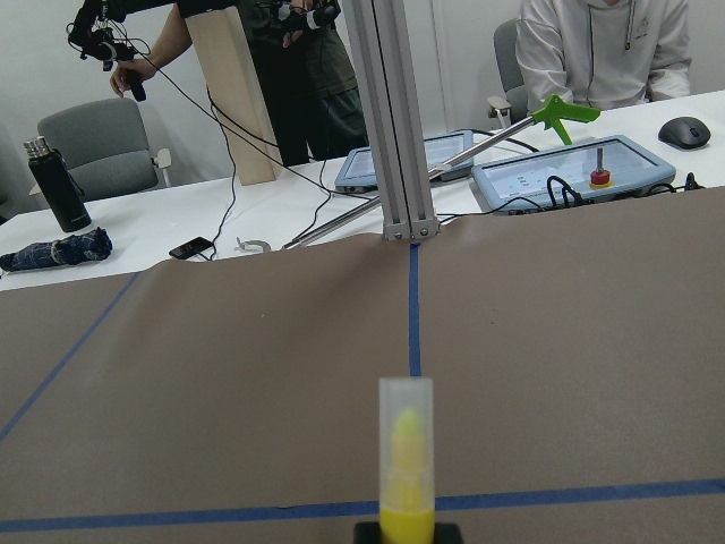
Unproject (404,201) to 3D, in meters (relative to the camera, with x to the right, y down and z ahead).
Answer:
(0.051, -0.084, 0.635)

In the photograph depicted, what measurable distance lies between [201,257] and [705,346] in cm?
83.4

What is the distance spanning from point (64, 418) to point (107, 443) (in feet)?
0.250

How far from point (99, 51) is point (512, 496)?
1.337m

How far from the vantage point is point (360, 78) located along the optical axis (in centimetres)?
56.5

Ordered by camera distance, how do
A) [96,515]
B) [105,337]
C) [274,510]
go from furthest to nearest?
[105,337] → [96,515] → [274,510]

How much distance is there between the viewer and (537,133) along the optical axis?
46.08 inches

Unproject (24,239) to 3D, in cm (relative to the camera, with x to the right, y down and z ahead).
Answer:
(-85.0, -7.6, 131.0)

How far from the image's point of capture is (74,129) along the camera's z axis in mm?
2392

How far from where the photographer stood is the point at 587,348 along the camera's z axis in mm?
439

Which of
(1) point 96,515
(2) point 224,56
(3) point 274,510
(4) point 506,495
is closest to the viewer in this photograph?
(4) point 506,495

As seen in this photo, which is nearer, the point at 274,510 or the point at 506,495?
the point at 506,495

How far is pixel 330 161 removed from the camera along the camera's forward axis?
1.339 meters

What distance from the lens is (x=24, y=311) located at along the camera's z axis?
0.727 meters

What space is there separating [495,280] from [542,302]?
0.061m

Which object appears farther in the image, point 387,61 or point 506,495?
point 387,61

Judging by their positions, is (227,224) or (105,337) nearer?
(105,337)

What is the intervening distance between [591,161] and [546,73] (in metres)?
0.778

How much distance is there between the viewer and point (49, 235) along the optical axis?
1.295 m

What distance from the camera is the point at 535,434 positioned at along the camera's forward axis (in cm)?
37.7

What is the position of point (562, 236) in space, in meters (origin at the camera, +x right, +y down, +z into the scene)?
(0.229, -0.039, 0.600)

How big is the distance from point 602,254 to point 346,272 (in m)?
0.285

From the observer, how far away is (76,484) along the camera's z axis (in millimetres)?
428
